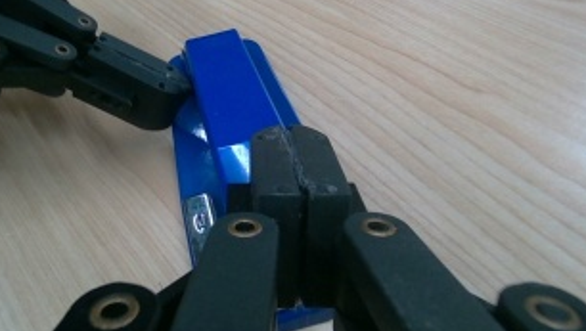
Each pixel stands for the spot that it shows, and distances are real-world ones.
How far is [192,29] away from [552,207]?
7.37 inches

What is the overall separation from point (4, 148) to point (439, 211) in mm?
191

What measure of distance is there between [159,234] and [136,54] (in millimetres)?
71

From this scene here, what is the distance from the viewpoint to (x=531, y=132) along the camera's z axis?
18.4 centimetres

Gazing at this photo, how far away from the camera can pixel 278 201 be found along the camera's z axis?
78mm

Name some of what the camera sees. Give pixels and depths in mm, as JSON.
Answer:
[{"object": "stapler", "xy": [225, 88], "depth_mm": 134}]

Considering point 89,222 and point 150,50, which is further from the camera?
point 150,50

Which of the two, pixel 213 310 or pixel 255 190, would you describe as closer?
pixel 213 310

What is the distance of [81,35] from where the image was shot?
0.146 m

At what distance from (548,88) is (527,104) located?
0.60 inches

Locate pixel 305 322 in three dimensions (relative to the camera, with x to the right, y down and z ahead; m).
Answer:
(0.003, 0.049, 0.133)

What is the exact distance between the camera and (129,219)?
0.529ft

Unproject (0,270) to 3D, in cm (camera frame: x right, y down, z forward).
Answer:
(-11.1, 4.0, 14.9)

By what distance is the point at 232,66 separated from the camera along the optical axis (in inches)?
5.81

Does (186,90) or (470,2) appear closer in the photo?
(186,90)

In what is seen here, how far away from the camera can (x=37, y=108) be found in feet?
0.637

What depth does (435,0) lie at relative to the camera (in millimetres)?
236

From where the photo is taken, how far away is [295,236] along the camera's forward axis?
0.080m
